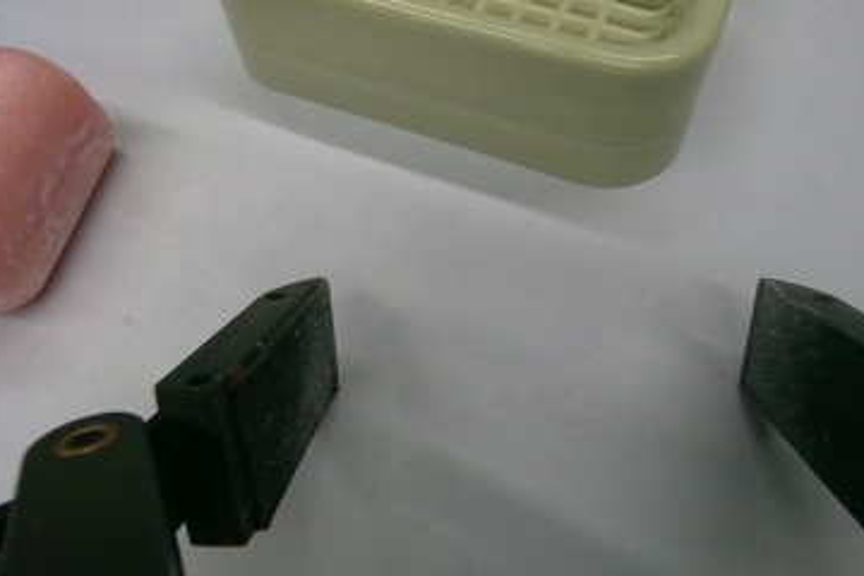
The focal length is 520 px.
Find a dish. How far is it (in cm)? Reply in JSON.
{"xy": [493, 73], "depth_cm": 10.8}
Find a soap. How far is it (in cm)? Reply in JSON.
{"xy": [30, 169], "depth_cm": 10.1}
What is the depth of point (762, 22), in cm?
15.3
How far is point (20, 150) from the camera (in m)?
0.100
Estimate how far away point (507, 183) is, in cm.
12.4
